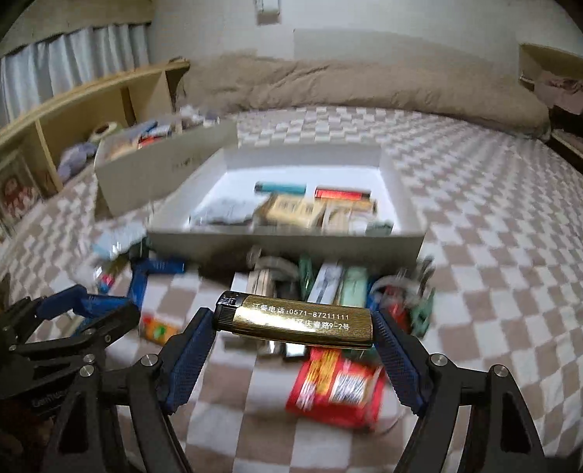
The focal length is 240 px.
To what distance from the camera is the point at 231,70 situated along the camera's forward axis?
863 mm

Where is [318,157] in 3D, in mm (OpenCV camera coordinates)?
(51, -150, 435)

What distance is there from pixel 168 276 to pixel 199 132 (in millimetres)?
298

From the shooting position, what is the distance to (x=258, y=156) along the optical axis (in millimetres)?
452

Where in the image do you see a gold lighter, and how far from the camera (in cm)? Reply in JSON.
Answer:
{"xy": [300, 323], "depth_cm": 10.9}

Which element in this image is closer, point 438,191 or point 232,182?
point 438,191

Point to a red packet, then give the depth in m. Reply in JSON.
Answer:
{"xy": [337, 387], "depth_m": 0.144}

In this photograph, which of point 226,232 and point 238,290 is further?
point 226,232

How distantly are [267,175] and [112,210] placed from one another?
1.033 ft

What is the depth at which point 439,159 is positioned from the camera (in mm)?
461

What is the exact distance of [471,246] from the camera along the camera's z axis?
244 mm

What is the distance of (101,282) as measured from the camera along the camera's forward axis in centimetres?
22.7

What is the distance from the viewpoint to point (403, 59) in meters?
0.90

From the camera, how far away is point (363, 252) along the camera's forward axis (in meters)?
0.22

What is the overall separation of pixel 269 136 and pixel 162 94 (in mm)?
729

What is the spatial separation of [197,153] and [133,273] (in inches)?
11.14

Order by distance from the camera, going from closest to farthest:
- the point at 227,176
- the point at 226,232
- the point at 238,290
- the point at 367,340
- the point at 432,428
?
the point at 432,428 < the point at 367,340 < the point at 238,290 < the point at 226,232 < the point at 227,176

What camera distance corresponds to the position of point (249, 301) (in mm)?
116

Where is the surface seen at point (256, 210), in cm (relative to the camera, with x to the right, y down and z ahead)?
(-4.2, -3.1, 28.3)
